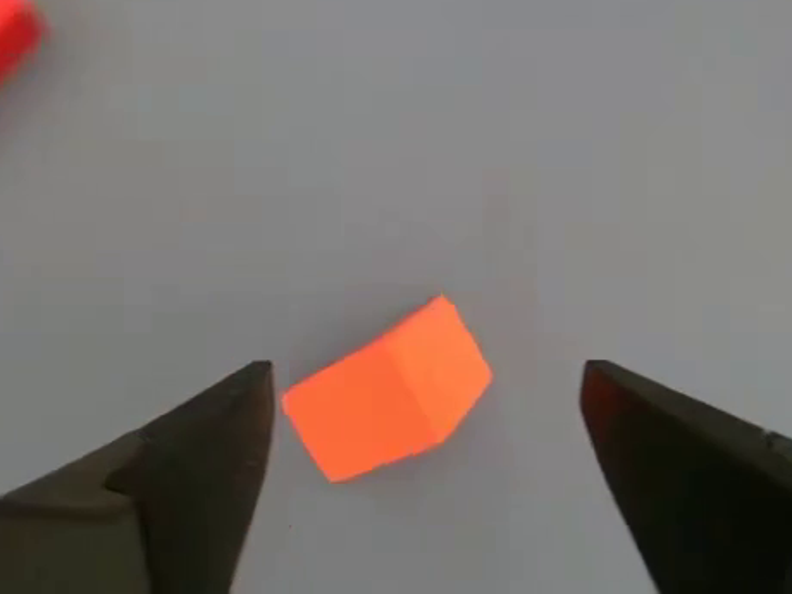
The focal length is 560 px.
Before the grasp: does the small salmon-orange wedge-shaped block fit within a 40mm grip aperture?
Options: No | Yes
Yes
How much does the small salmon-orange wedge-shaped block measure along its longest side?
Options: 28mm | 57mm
57mm
